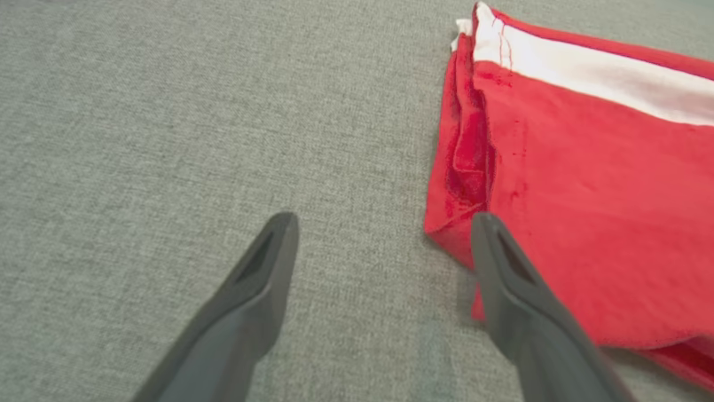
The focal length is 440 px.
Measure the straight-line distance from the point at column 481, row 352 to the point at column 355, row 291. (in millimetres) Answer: 41 millimetres.
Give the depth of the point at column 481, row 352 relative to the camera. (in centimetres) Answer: 12.4 centimetres.
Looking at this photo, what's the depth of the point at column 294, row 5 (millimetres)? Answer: 214 millimetres.
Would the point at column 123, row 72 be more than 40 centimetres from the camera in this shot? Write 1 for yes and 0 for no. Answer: 0
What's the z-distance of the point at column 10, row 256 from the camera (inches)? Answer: 4.9 inches.
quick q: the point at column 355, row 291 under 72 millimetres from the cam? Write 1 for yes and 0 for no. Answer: 0
